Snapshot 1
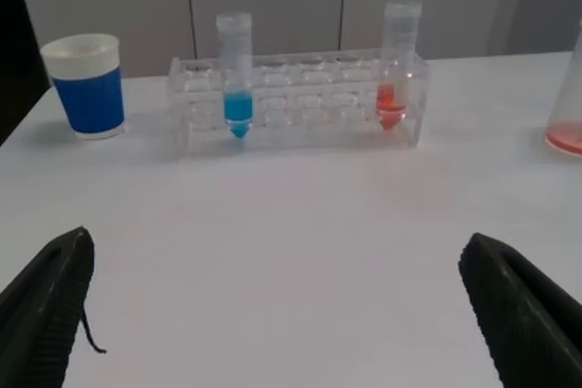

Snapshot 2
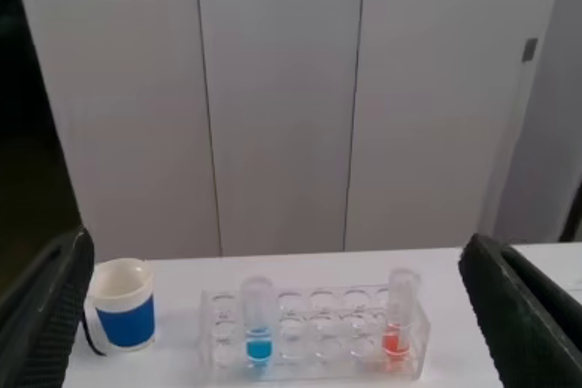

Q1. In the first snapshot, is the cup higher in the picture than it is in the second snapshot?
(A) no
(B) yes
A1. B

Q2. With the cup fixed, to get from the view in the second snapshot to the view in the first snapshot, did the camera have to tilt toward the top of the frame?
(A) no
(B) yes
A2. A

